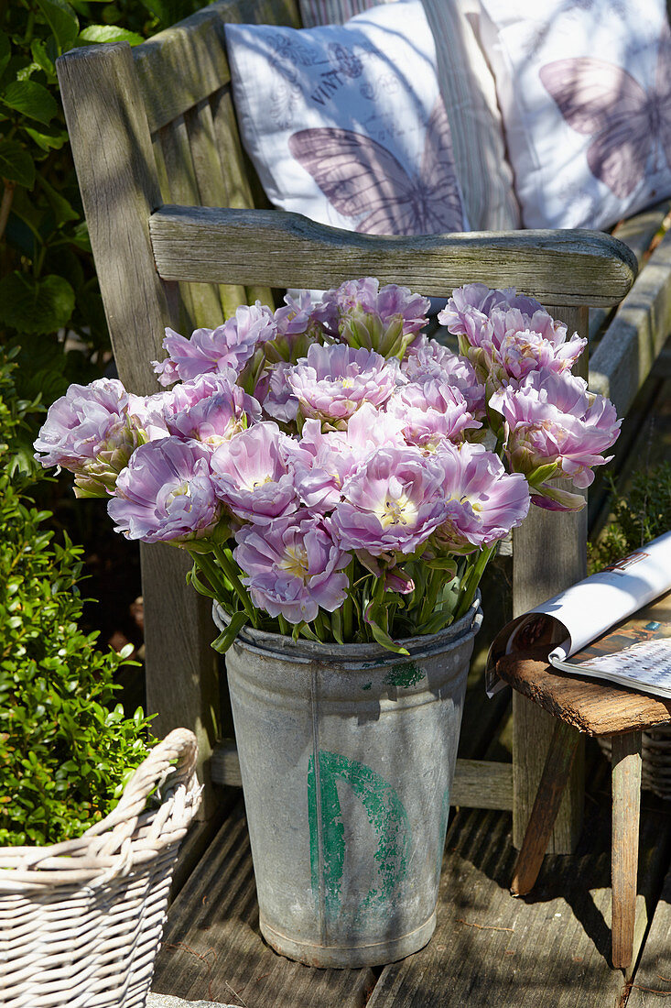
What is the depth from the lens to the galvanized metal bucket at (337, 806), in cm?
315.0
